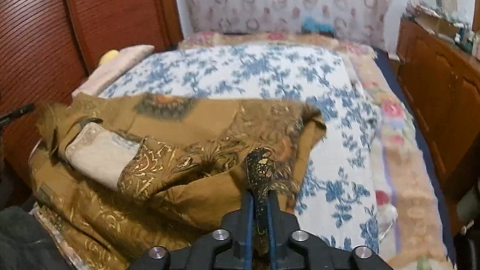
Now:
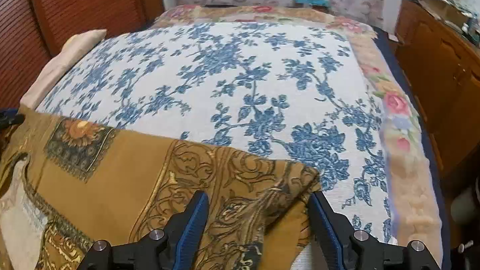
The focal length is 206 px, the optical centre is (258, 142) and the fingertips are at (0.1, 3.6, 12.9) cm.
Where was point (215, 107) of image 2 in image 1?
[261, 90]
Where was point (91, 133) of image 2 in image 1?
[179, 99]
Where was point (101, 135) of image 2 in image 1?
[187, 100]
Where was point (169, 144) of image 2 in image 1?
[241, 101]
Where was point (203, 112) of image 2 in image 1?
[254, 92]
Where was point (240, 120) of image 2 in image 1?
[276, 95]
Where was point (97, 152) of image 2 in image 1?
[186, 108]
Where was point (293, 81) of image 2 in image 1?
[304, 78]
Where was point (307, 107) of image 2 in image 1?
[313, 89]
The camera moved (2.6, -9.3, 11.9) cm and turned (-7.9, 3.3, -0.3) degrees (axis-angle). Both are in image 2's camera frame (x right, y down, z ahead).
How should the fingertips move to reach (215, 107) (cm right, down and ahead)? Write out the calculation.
Match in image 1: (261, 90)
Lens distortion: small
With the camera's turn undone = (261, 90) rotated by (7.9, -3.3, 0.3) degrees = (249, 58)
Shift in y = 58 - 107 = -49 px
Pixels from centre = 58 - 142 = -84 px
Depth = (focal length * move down - pixels from centre * move ahead) / shift = (206 * (-9.3) - (-84) * 11.9) / (-49) = (-1915.8 - (-999.6)) / (-49) = -916.2 / (-49) = 18.7 cm
Right of the camera = (x - centre x) * depth / focal length = (215 - 258) * 18.7 / 206 = -3.9 cm
Down from the camera = (y - centre y) * depth / focal length = (107 - 142) * 18.7 / 206 = -3.2 cm
Offset = (right, down, depth) - fingertips = (-3.9, -3.2, 18.7) - (0.1, 3.6, 12.9) = (-4.0, -6.8, 5.8) cm
Between the fingers? no
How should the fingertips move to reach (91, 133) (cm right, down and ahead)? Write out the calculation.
Match in image 1: (179, 99)
Lens distortion: too large to triangulate
Estimated depth: about 15.1 cm
Right of the camera: about -16.2 cm
Down from the camera: about -0.8 cm
Offset = (right, down, depth) - fingertips = (-16.2, -0.8, 15.1) - (0.1, 3.6, 12.9) = (-16.3, -4.4, 2.2) cm
Between the fingers? no
